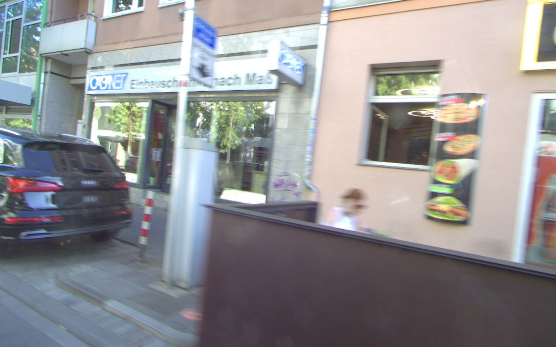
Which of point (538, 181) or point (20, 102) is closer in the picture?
point (538, 181)

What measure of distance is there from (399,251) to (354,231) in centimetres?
283

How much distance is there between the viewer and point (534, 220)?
4.98m

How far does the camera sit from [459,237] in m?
5.37

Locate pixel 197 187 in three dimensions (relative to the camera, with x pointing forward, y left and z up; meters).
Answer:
(3.76, 0.92, -0.15)

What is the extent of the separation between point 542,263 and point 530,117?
200cm

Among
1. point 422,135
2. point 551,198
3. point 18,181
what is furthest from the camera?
point 422,135

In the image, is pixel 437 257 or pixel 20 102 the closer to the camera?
pixel 437 257

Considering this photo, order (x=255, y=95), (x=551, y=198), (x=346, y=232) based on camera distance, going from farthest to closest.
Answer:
(x=255, y=95)
(x=551, y=198)
(x=346, y=232)

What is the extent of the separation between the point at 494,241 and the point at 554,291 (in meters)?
0.92

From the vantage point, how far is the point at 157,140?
1175 centimetres

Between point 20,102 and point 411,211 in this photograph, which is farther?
point 20,102

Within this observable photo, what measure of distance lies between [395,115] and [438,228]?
6.03 meters

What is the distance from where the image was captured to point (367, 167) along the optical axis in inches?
239

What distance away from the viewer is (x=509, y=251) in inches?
199

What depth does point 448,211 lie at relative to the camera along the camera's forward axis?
211 inches

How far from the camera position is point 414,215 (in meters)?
5.71

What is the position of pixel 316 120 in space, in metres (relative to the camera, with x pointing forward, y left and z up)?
(6.56, -0.75, 0.99)

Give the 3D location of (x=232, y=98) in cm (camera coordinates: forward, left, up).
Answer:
(753, 103, 163)

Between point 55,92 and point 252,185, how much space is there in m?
8.03

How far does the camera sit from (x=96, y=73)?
9792mm

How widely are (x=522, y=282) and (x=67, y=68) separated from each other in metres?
14.1

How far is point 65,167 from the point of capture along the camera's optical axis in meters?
4.29
